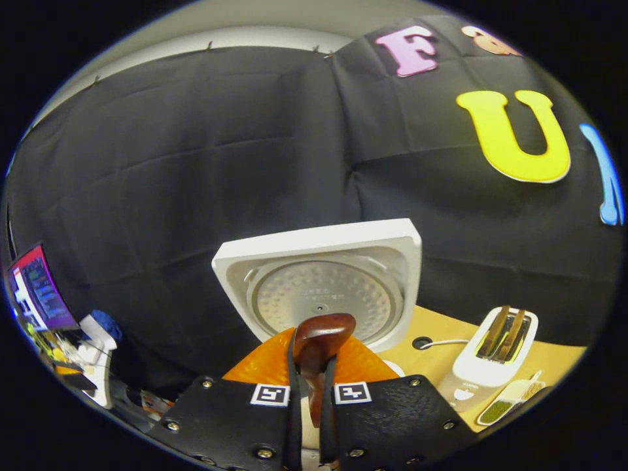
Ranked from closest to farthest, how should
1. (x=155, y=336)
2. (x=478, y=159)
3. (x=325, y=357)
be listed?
1. (x=325, y=357)
2. (x=478, y=159)
3. (x=155, y=336)

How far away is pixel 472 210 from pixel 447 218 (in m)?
0.087

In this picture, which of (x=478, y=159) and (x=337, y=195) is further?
(x=337, y=195)

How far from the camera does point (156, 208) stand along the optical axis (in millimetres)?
652

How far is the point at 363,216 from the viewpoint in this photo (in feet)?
2.483

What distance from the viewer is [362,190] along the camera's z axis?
0.730m

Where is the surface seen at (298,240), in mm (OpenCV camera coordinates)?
(-16, 6, 213)

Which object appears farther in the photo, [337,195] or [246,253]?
[337,195]

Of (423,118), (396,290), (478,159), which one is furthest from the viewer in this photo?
(423,118)

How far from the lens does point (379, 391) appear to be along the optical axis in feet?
0.196

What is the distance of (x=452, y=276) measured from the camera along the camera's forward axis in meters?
0.540

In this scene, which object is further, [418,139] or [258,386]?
[418,139]

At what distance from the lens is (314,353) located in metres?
0.092

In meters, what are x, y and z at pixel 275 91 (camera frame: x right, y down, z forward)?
(-0.169, -0.732, 0.720)

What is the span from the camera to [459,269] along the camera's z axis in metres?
0.519

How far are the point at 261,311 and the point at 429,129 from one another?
66.8 cm

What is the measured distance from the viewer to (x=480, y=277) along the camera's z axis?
0.462 metres

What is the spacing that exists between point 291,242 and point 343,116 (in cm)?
71.0

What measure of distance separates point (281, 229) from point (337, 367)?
0.779m

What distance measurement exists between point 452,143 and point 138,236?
3.757 ft

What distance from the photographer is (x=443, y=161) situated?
49.1cm

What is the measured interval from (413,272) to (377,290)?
1.81 inches

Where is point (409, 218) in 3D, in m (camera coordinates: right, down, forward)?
(0.304, -0.063, 0.620)
